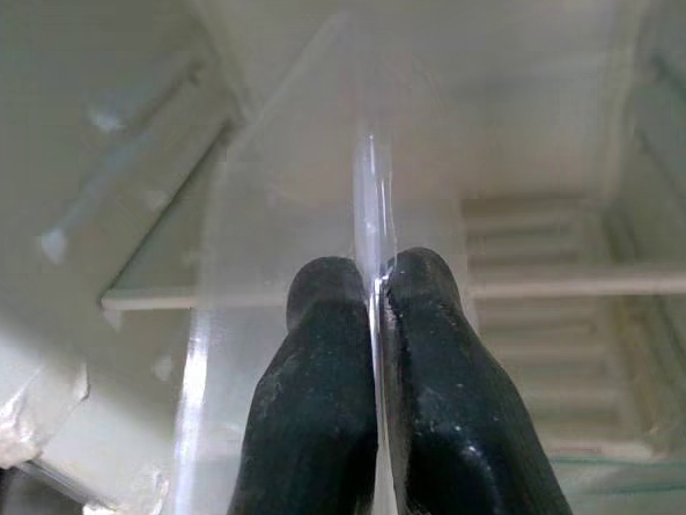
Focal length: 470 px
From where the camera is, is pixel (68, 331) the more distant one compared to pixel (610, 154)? nope
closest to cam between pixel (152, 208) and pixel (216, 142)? pixel (152, 208)
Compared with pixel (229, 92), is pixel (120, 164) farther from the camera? nope
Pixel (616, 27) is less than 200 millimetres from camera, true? nope
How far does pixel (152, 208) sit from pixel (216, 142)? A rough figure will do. 100 millimetres
